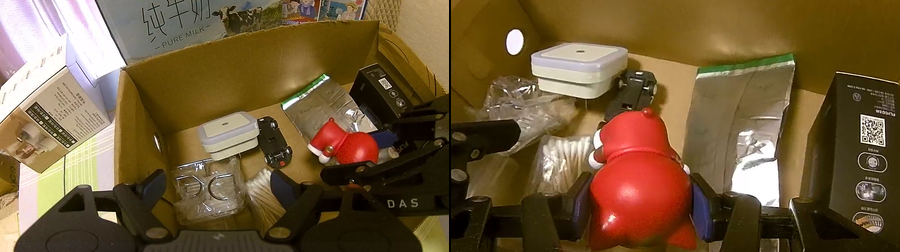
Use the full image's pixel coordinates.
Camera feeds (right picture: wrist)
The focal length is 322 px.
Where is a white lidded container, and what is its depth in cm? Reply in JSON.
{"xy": [579, 68], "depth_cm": 22.2}
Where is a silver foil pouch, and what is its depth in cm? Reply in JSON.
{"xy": [740, 115], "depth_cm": 18.4}
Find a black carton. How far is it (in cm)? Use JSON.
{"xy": [856, 145], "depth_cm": 12.8}
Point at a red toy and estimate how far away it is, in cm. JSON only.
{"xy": [637, 193], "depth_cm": 11.0}
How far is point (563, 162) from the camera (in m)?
0.22
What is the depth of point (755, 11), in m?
0.19
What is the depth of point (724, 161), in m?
0.17
